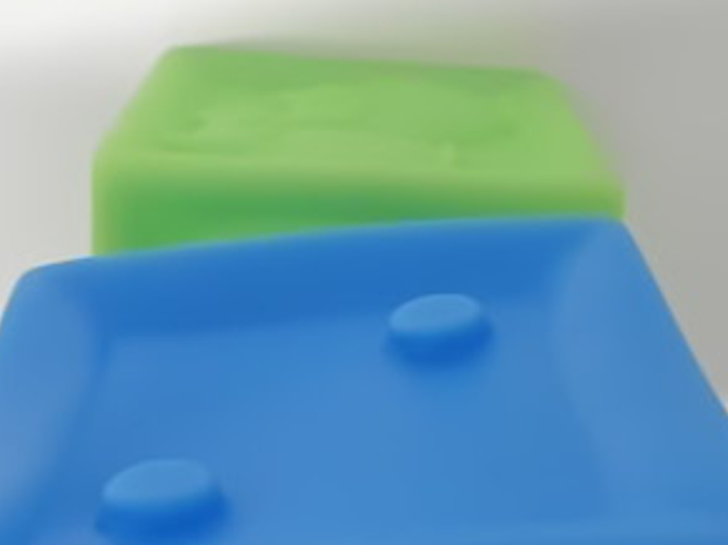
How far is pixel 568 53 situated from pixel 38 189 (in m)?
0.08

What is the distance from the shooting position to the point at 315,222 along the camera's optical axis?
0.13 metres

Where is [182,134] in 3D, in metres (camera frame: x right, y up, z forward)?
(-0.020, 0.015, 0.138)

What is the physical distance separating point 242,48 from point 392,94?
2.4 cm

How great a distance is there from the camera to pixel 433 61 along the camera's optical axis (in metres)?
0.17

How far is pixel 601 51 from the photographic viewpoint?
0.17 metres

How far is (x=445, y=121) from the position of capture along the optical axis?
0.502ft

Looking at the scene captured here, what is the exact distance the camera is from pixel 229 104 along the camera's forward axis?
0.512ft

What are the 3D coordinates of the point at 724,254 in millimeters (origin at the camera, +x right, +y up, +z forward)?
(52, 3, 183)

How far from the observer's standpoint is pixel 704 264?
183 mm

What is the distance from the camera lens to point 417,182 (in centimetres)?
12.6

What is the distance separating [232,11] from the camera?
0.17 metres

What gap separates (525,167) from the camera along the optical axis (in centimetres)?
13.3

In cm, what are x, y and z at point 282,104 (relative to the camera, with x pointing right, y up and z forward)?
(-1.0, 2.1, 15.7)
